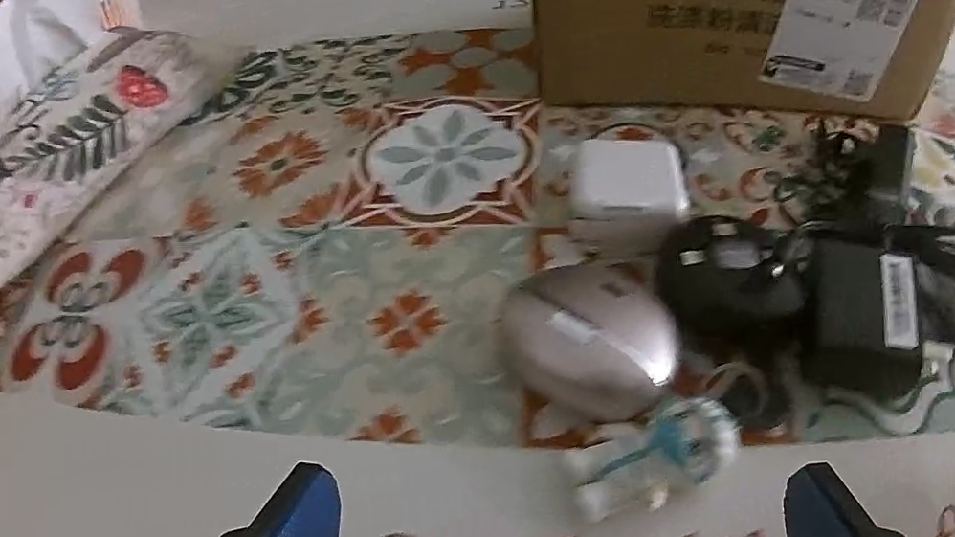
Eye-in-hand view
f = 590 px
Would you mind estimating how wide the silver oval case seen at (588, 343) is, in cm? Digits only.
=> 6.2
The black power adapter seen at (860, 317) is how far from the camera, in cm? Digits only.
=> 18.6
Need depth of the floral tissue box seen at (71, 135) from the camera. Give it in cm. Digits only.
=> 23.9
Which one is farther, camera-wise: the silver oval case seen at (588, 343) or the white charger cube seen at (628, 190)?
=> white charger cube
